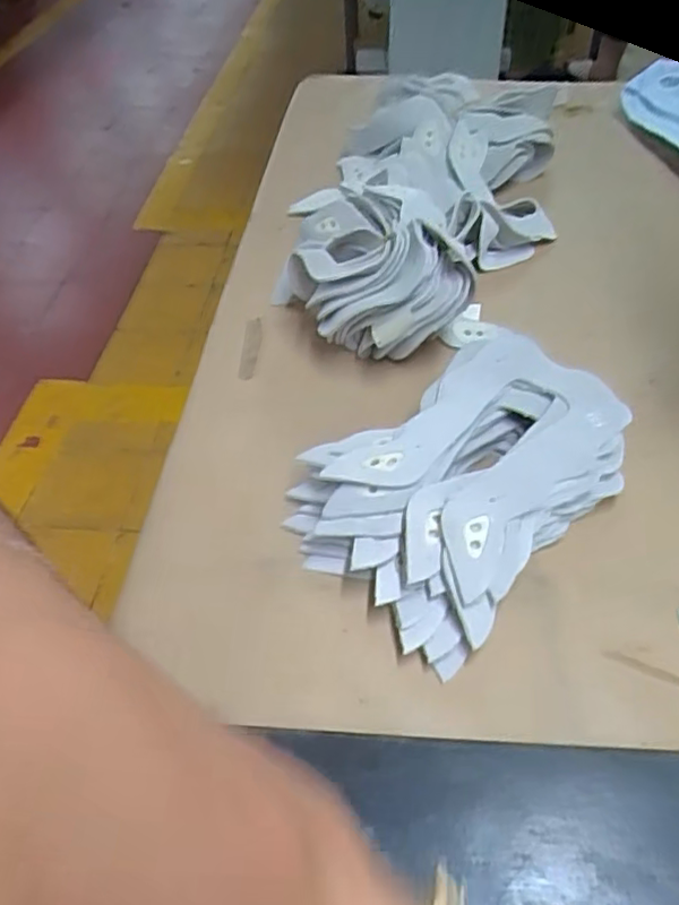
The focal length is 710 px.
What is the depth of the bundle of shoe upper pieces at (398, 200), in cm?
47.4
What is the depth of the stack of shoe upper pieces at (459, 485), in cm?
32.1
